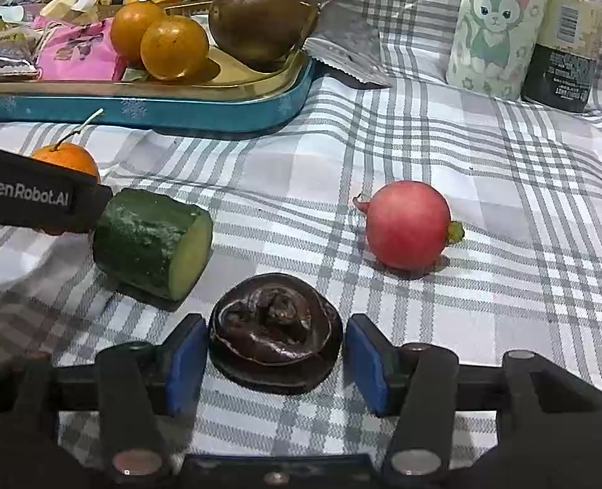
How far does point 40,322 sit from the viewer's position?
163mm

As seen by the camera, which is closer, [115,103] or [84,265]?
[84,265]

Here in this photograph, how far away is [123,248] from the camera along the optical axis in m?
0.16

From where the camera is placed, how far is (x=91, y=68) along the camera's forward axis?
260 mm

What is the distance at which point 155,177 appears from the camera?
230mm

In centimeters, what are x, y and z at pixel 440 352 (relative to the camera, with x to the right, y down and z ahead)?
(2.9, 2.3, 9.5)

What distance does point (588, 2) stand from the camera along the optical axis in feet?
0.89

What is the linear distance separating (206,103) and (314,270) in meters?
0.12

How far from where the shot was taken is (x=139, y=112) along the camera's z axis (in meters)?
0.25

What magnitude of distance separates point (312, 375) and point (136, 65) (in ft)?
0.72

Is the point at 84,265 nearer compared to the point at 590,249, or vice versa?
the point at 84,265

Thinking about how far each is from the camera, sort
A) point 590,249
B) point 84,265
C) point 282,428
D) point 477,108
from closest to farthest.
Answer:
1. point 282,428
2. point 84,265
3. point 590,249
4. point 477,108

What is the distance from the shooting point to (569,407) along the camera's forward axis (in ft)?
0.24

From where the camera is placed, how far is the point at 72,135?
0.825 ft

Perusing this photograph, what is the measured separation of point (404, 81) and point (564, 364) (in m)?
0.23

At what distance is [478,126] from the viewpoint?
286 millimetres

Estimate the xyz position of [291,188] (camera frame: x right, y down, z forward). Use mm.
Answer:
(-4, -27, 227)

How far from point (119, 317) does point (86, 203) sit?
48 millimetres

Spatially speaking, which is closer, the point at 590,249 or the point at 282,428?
the point at 282,428

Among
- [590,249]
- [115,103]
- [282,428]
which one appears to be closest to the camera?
[282,428]

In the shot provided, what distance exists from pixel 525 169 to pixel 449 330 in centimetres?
13.5

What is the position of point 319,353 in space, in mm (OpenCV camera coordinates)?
(5, 31, 131)

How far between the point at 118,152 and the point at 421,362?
211 millimetres
